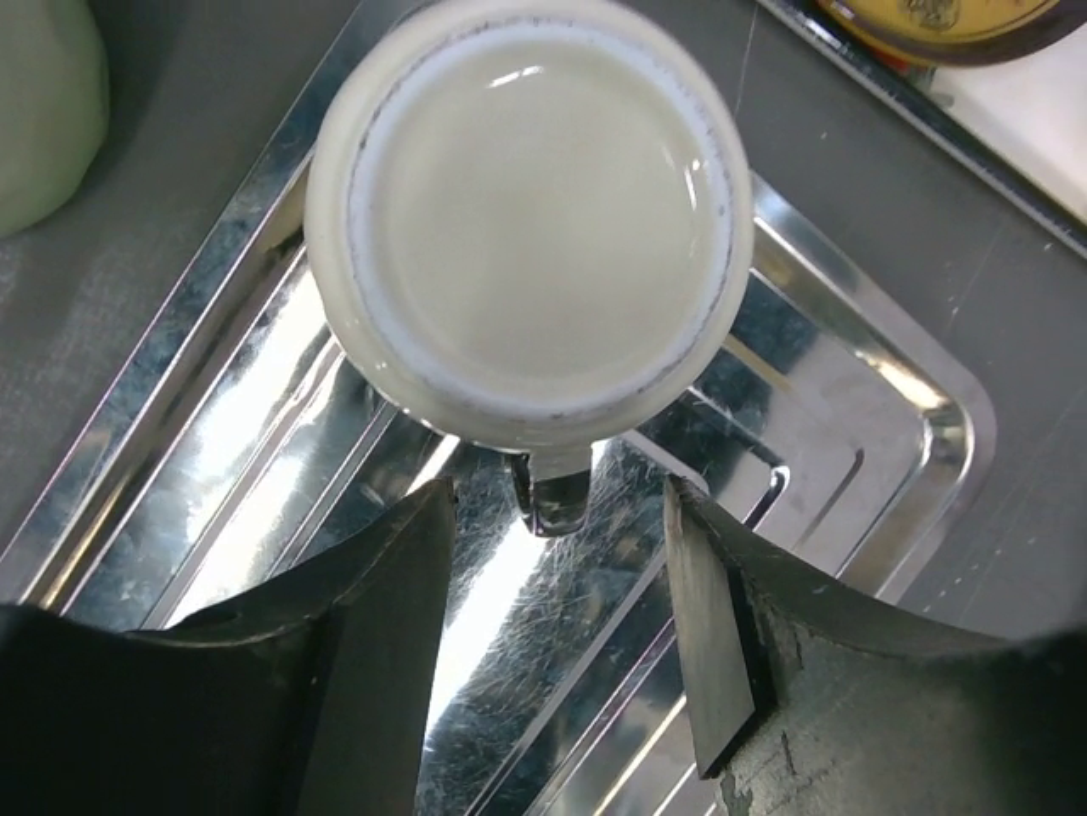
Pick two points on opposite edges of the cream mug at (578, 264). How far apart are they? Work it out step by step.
Real size ≈ 8.4 cm
Opposite edges: (355, 70), (701, 371)
Size in pixels = sqrt((701 - 355)^2 + (371 - 70)^2) = 459 px
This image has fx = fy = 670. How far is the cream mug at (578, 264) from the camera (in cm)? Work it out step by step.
Depth = focal length * real size / size in pixels = 670 * 8.4 / 459 = 12.3 cm
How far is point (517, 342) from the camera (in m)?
0.120
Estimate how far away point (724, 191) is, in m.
0.124
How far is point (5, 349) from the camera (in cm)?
17.9
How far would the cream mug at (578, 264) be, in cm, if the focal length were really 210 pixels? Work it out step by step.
Depth = focal length * real size / size in pixels = 210 * 8.4 / 459 = 3.8 cm
